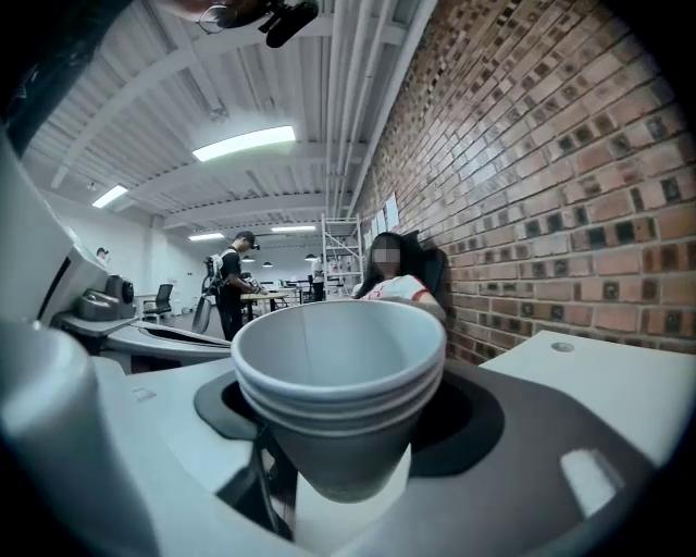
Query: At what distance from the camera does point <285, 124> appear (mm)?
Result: 1102 millimeters
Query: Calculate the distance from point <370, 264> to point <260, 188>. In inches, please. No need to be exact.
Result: 128 inches
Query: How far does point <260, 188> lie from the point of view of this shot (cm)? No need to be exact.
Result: 297 centimeters
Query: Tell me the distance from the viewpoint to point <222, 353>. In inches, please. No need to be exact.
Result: 3 inches
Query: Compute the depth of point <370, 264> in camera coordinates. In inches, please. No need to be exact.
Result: 37 inches
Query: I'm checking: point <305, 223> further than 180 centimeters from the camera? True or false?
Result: true
